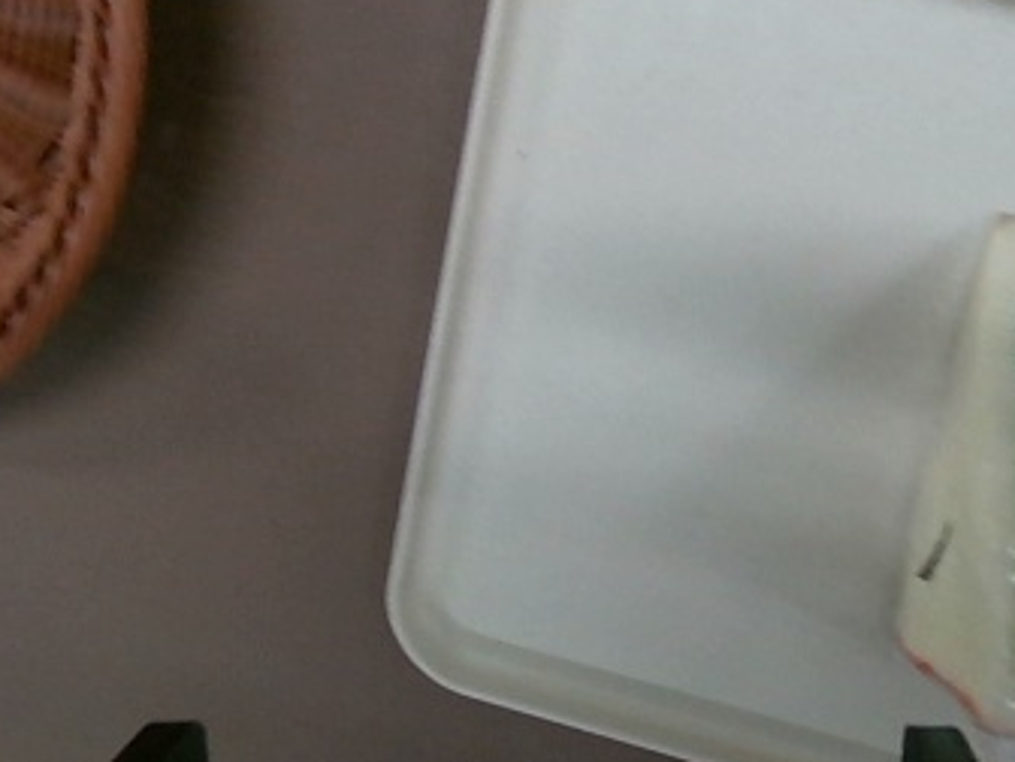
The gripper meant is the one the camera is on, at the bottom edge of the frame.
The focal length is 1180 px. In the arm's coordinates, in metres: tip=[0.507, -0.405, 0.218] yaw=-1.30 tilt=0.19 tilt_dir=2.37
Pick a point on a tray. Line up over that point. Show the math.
Tray: pixel (702, 352)
Where the gripper would land: (721, 353)
Error right in the picture ~ -0.006 m
Error up in the picture ~ 0.001 m
Picture right, in the arm's axes = (cos(yaw), sin(yaw)) = (cos(-1.30), sin(-1.30)) = (0.267, -0.964)
Picture up, in the arm's axes = (-sin(yaw), cos(yaw)) = (0.964, 0.267)
Move = error right * picture right + error up * picture up = -0.006 * (0.267, -0.964) + 0.001 * (0.964, 0.267) = (-0.001, 0.006) m
Target = tip + move = (0.507, -0.405) + (-0.001, 0.006) = (0.506, -0.399) m
Length of the move = sqrt((-0.001)**2 + 0.006**2) = 0.006 m
Lined up to begin with (within 0.02 m)? 0.006 < 0.02, so yes
